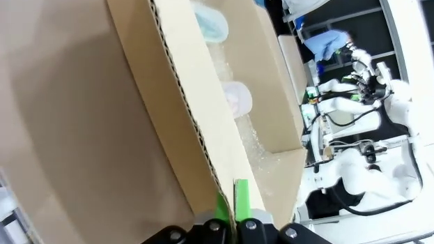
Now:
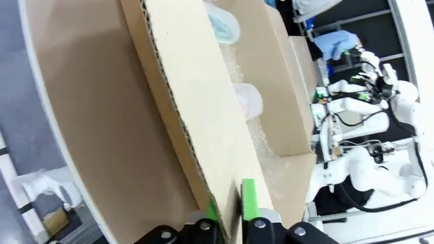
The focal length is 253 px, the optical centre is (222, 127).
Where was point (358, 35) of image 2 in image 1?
[348, 32]
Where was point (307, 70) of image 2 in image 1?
[297, 70]
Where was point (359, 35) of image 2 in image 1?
[349, 32]
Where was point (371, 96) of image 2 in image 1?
[364, 97]
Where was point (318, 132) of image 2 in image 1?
[309, 132]
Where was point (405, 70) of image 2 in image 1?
[397, 68]
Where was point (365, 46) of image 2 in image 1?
[355, 43]
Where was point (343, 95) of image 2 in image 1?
[333, 95]
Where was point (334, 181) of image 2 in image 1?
[325, 185]
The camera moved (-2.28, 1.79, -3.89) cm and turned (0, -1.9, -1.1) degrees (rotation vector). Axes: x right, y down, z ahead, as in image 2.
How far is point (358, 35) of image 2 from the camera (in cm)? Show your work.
In image 1: (348, 32)
Lens distortion: too large to triangulate
Depth ≈ 398.5 cm
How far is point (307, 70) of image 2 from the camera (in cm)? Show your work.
In image 1: (297, 70)
Lens distortion: too large to triangulate
Depth ≈ 244.6 cm
